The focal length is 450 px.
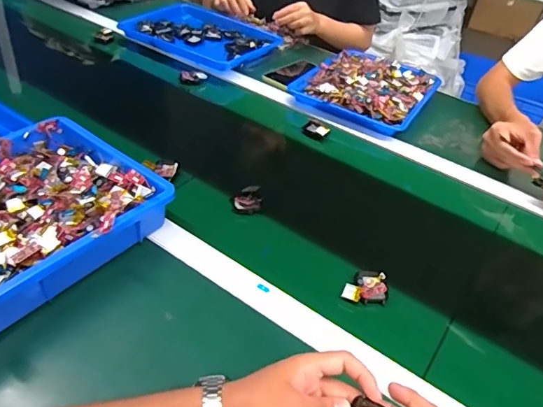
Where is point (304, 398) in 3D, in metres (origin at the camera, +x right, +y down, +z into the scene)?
(0.026, 0.155, 0.358)

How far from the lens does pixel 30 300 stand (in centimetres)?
45.6

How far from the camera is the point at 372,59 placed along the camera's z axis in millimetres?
1025

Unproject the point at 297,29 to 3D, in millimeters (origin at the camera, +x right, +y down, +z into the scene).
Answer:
(60, -408, 1058)

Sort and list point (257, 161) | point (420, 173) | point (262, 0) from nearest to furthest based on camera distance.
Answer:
point (420, 173) < point (262, 0) < point (257, 161)

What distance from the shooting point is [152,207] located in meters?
0.53

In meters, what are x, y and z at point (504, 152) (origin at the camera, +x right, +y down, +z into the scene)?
(0.378, -0.084, 0.735)

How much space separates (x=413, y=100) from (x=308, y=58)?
1.198ft

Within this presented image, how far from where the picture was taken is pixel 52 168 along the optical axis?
58.2cm

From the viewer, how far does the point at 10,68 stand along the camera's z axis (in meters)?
1.35

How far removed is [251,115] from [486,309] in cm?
72.0

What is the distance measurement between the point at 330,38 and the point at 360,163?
1.653 feet

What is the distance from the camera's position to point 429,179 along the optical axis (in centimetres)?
77.6

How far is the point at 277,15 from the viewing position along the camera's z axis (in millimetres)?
1056

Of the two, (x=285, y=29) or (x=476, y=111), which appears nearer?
(x=476, y=111)

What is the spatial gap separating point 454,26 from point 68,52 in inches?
51.54

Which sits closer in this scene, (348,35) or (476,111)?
(476,111)

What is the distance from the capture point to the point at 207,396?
1.207 ft

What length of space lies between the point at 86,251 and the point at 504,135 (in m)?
0.67

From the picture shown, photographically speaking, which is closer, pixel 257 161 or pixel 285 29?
pixel 285 29

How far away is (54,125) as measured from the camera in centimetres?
63.5

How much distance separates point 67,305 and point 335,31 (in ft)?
3.10

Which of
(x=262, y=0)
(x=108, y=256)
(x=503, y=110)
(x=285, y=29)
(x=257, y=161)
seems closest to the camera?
(x=108, y=256)
